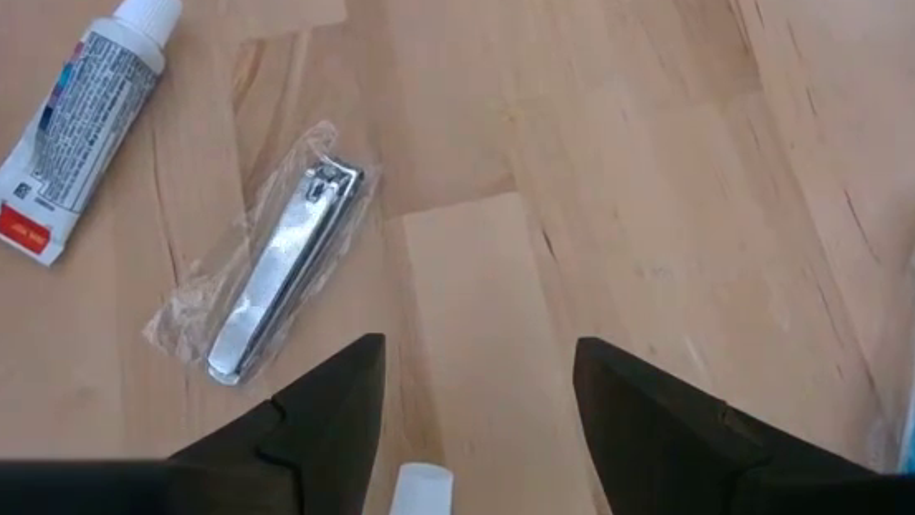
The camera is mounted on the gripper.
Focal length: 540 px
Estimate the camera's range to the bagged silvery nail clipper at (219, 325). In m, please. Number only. 0.173
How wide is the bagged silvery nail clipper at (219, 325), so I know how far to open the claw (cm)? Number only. 3.7
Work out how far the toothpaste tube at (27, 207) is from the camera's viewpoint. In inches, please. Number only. 6.9
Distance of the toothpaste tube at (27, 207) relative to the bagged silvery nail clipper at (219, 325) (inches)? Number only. 3.0
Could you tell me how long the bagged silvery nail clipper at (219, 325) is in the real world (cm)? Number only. 8.2
